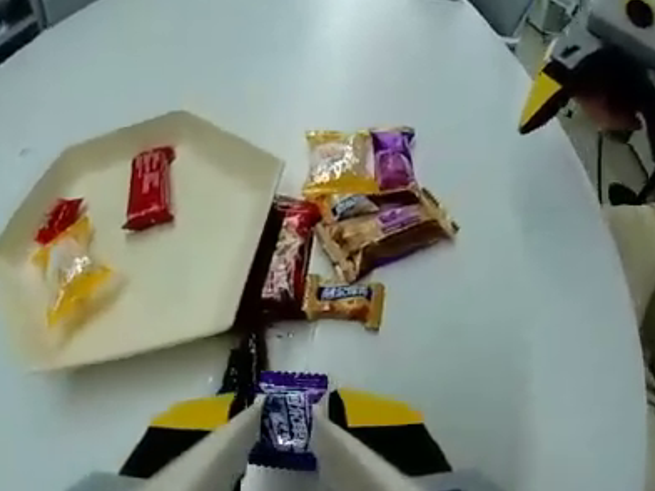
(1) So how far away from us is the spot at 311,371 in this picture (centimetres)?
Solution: Maybe 17.1 cm.
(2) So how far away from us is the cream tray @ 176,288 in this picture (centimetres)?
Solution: Maybe 18.8 cm.
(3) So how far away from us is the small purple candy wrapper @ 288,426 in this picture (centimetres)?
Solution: Maybe 11.4 cm.
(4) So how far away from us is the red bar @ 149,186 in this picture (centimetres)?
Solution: Maybe 21.6 cm.
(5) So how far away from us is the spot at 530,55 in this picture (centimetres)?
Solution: Maybe 228.6 cm.
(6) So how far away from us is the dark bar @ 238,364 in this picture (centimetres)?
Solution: Maybe 16.1 cm.
